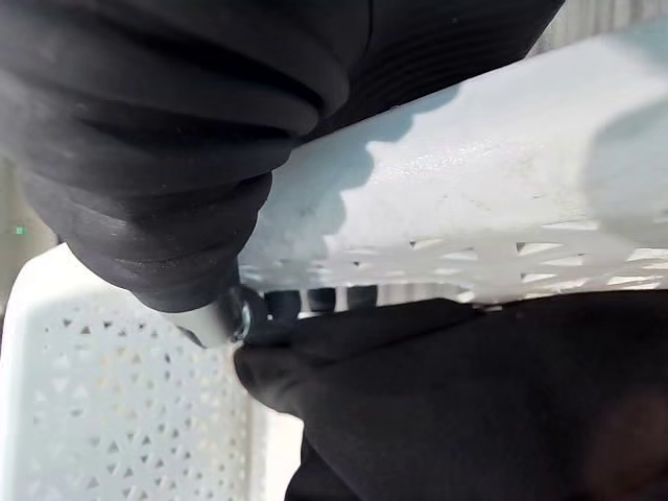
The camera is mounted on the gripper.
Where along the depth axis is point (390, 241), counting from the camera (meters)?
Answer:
0.084 meters.
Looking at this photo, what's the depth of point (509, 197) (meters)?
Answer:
0.068 meters.
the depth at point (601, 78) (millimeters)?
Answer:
52 millimeters.
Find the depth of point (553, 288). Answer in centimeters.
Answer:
12.2 centimeters.
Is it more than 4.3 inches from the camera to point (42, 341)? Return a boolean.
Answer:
True
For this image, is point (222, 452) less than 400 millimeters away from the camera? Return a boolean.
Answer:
True
